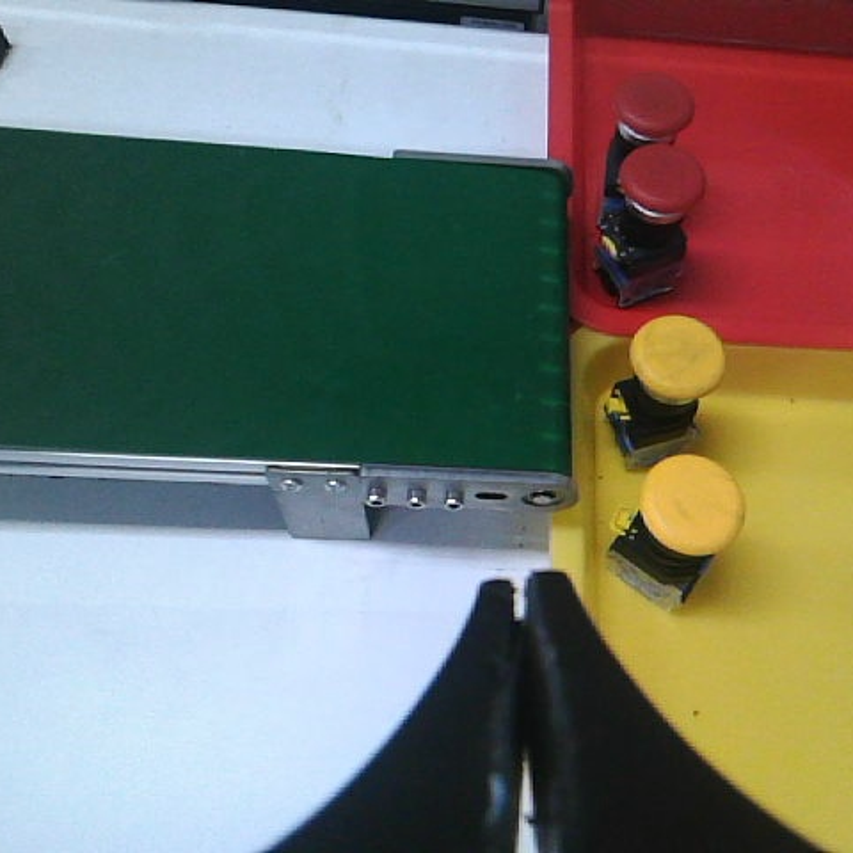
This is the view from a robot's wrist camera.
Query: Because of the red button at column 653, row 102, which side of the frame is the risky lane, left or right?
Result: Right.
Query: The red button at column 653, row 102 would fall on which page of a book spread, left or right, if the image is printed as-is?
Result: Right.
